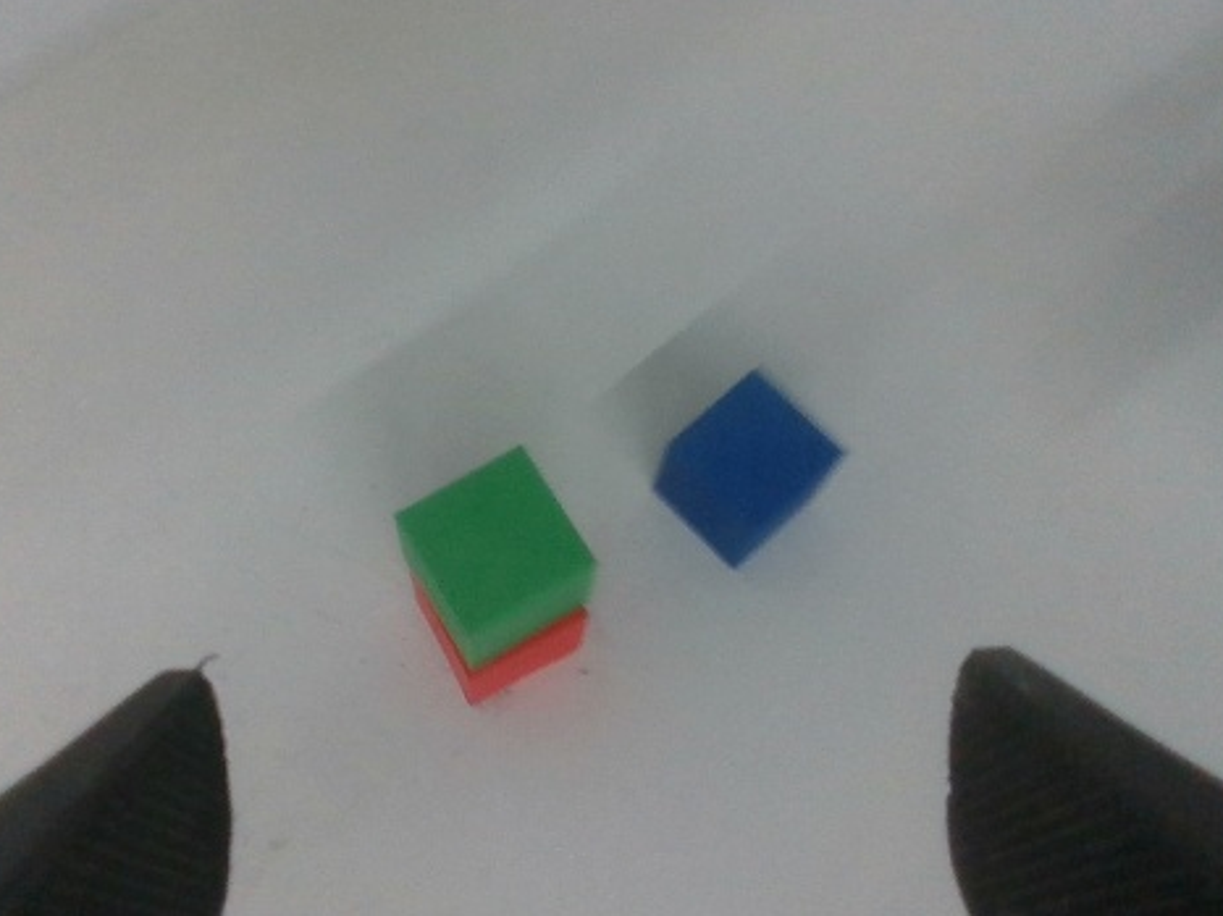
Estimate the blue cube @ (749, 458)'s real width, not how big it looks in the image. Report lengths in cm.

6.5

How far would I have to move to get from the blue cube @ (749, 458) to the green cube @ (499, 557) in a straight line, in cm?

12.1

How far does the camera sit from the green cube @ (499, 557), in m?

0.386

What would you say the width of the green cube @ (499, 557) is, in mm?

51

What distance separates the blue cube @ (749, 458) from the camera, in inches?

18.0

